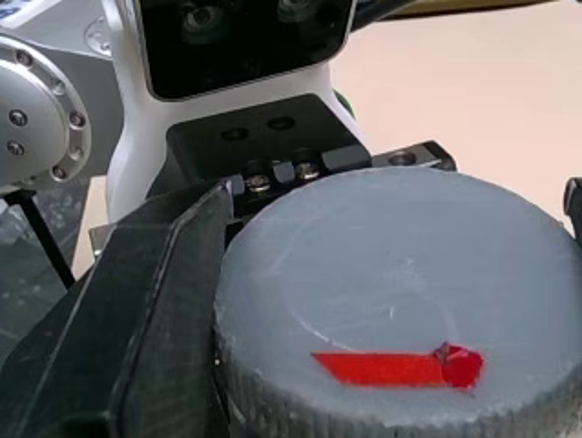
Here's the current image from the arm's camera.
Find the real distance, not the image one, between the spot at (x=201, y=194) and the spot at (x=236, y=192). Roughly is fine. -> Roughly 42 mm.
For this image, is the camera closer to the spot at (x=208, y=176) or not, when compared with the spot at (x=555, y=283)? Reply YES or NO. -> NO.
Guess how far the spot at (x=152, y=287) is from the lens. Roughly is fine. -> Roughly 73 mm.
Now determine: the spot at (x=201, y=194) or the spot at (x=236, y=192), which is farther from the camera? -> The spot at (x=236, y=192).
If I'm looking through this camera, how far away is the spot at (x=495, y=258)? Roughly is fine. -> Roughly 89 mm.
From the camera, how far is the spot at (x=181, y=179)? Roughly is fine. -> Roughly 147 mm.
